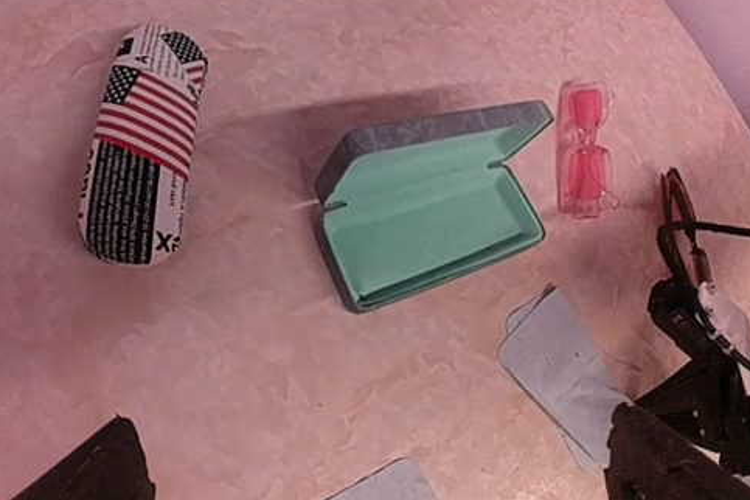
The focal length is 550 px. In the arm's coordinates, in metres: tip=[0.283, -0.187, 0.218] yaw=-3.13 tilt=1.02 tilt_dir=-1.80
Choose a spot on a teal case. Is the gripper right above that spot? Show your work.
Teal case: pixel (423, 201)
Going straight down, the gripper lands at: (236, 458)
Gap right in the image ≈ 0.113 m
Gap up in the image ≈ 0.171 m
Image right, in the arm's axes = (cos(yaw), sin(yaw)) = (cos(-3.13), sin(-3.13)) = (-1.000, -0.012)
Image up, in the arm's axes = (-sin(yaw), cos(yaw)) = (0.012, -1.000)
Move = gap right × image right + gap up × image up = 0.113 × (-1.000, -0.012) + 0.171 × (0.012, -1.000) = (-0.111, -0.172) m
Goal = tip + move = (0.283, -0.187) + (-0.111, -0.172) = (0.172, -0.359) m
Length of the move = √((-0.111)² + (-0.172)²) = 0.205 m
Lined up (within 0.02 m)? 0.205 ≥ 0.02, so no
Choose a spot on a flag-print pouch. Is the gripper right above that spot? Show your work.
Flag-print pouch: pixel (132, 197)
Going straight down, the gripper lands at: (236, 458)
Gap right in the image ≈ -0.072 m
Gap up in the image ≈ 0.127 m
Image right, in the arm's axes = (cos(yaw), sin(yaw)) = (cos(-3.13), sin(-3.13)) = (-1.000, -0.012)
Image up, in the arm's axes = (-sin(yaw), cos(yaw)) = (0.012, -1.000)
Move = gap right × image right + gap up × image up = -0.072 × (-1.000, -0.012) + 0.127 × (0.012, -1.000) = (0.074, -0.126) m
Goal = tip + move = (0.283, -0.187) + (0.074, -0.126) = (0.357, -0.313) m
Length of the move = √(0.074² + (-0.126)²) = 0.146 m
Lined up (within 0.02 m)? 0.146 ≥ 0.02, so no
